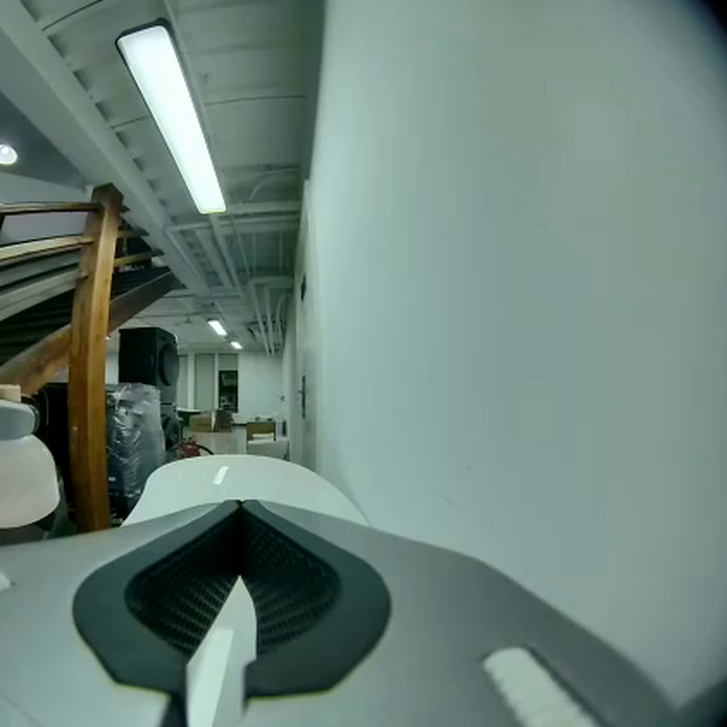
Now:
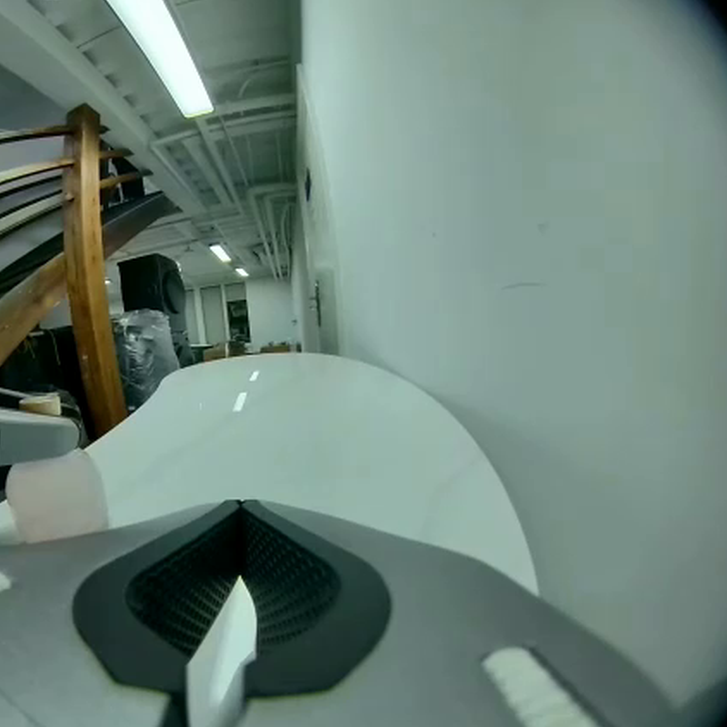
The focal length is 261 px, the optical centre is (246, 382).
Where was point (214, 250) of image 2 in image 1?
[212, 324]
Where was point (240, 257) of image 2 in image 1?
[236, 332]
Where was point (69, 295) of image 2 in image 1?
[70, 366]
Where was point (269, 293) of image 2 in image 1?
[260, 367]
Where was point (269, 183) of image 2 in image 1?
[269, 274]
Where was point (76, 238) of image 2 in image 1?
[84, 314]
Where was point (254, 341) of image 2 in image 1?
[241, 412]
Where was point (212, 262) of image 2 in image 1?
[209, 334]
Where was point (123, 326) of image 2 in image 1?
[115, 399]
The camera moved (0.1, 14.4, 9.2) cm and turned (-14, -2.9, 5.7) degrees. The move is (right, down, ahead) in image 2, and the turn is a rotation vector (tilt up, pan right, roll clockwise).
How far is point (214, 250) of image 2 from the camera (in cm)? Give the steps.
In image 1: (212, 324)
Lens distortion: too large to triangulate
Estimated depth ≈ 301.5 cm
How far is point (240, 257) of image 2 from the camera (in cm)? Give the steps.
In image 1: (236, 332)
Lens distortion: small
Corrected for the turn = (236, 332) rotated by (14, 2.9, -5.7) degrees = (240, 262)
Parallax in y = 262 - 257 = 5 px, too small to triangulate
Estimated depth ≈ 317.1 cm
